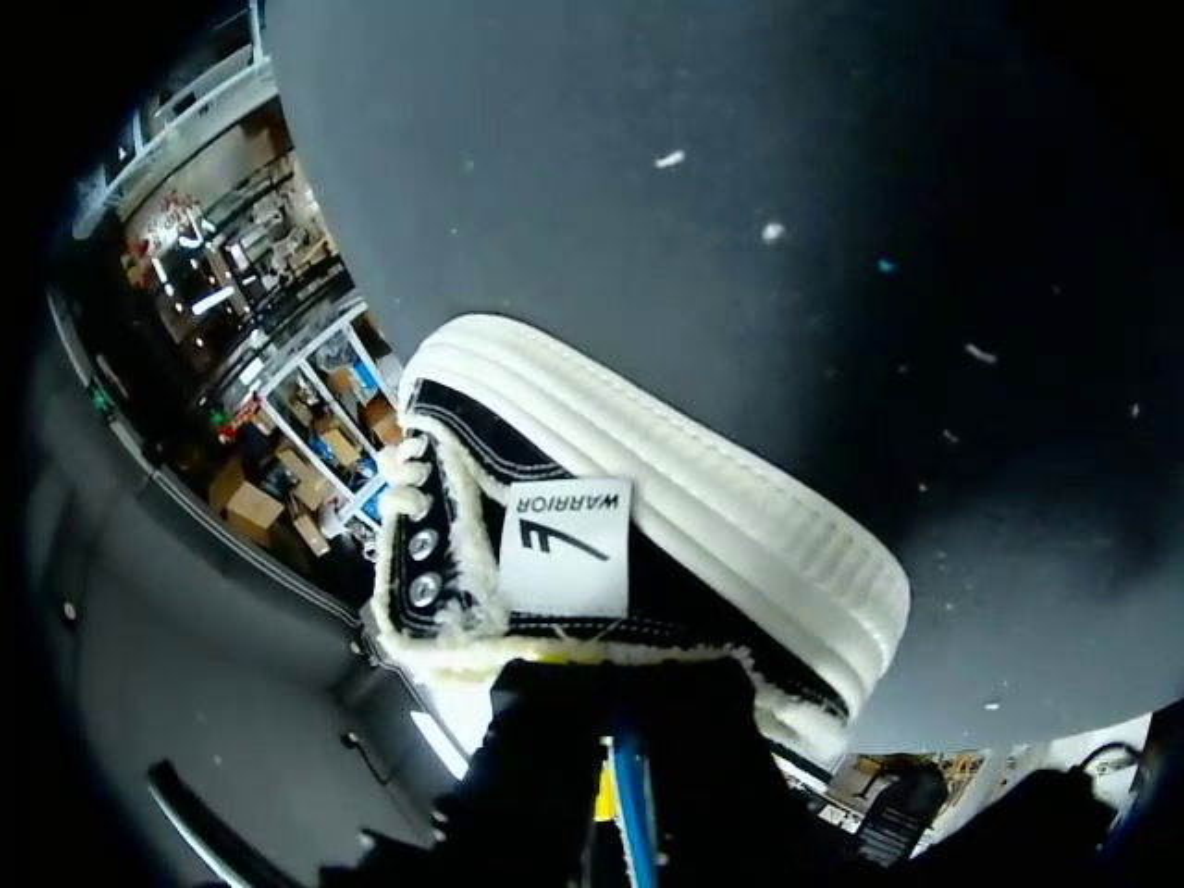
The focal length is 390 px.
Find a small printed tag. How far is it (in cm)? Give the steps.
Position in the image: (565, 531)
Opposite edges: (563, 614), (566, 479)
Apparent size = sqrt((566 - 563)^2 + (614 - 479)^2) = 135 px
True size ≈ 3.5 cm
Depth = focal length * true size / apparent size = 390 * 3.5 / 135 = 10.1 cm
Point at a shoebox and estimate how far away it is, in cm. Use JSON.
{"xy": [380, 420], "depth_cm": 242.4}
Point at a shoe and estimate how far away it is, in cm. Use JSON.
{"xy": [750, 572], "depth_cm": 8.4}
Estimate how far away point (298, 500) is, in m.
2.143
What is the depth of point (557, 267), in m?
0.100
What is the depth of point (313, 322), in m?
1.798
